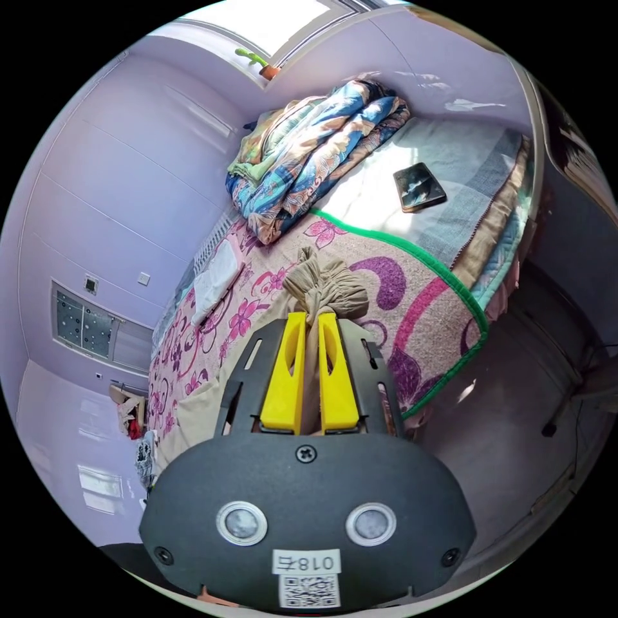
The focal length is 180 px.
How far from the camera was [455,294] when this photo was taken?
0.171 m

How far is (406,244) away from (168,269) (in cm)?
159.8

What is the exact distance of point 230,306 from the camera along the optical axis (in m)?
0.481

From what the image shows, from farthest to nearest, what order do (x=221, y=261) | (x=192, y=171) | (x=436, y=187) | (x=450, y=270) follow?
(x=192, y=171) → (x=221, y=261) → (x=436, y=187) → (x=450, y=270)

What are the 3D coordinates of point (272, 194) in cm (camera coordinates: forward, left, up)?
(36.5, 9.1, 27.8)

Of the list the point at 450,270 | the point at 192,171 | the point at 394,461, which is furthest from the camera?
the point at 192,171

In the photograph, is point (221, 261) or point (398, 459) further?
point (221, 261)

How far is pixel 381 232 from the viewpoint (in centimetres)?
25.4

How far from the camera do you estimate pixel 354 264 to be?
0.855ft

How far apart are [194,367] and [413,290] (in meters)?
0.618

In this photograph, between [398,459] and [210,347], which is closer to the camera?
[398,459]

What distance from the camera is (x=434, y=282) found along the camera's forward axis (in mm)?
184

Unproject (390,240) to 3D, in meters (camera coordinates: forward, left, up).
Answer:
(0.232, -0.113, 0.105)

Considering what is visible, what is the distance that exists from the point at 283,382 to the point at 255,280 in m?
0.408

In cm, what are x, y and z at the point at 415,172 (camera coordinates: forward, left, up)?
(25.3, -20.2, 27.4)

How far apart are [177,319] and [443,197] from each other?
111.1 cm

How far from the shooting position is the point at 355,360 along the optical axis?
8.2 centimetres

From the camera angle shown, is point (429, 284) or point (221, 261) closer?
point (429, 284)

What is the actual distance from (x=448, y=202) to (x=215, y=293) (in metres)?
0.603

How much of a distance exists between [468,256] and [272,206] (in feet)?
1.293

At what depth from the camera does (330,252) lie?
0.321 m

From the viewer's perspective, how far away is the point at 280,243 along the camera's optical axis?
0.432m

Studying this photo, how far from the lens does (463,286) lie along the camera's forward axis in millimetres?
167
